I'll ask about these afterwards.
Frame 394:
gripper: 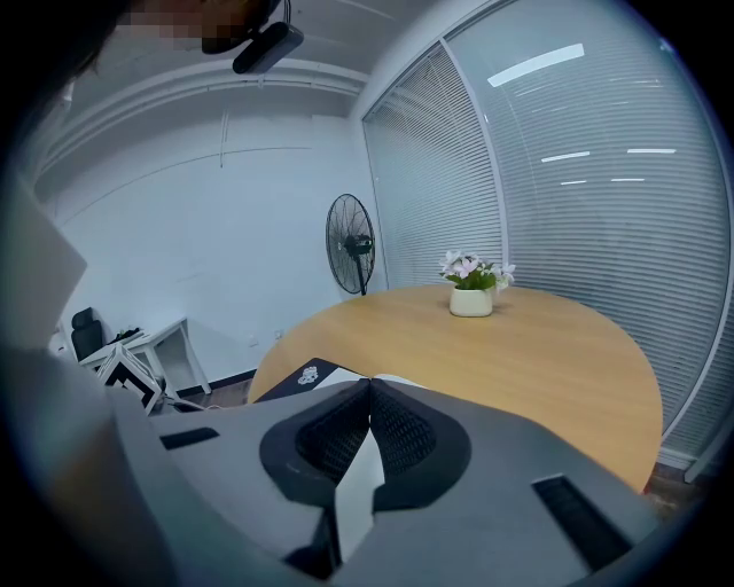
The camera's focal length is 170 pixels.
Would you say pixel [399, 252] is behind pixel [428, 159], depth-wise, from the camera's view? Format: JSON {"estimate": true}
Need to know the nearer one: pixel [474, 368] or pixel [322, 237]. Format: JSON {"estimate": "pixel [474, 368]"}
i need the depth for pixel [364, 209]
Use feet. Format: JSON {"estimate_ft": 4.3}
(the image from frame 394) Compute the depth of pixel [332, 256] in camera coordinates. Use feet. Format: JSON {"estimate_ft": 4.6}
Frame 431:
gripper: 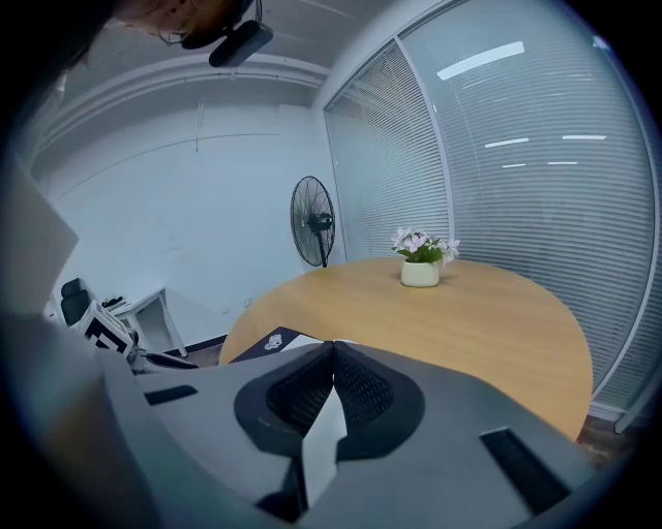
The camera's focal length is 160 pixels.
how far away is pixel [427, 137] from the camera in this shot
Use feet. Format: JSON {"estimate_ft": 2.3}
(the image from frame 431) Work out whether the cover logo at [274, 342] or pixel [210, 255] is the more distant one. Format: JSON {"estimate": "pixel [210, 255]"}
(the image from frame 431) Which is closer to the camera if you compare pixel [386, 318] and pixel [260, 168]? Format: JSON {"estimate": "pixel [386, 318]"}
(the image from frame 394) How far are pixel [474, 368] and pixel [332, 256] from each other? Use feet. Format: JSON {"estimate_ft": 4.3}
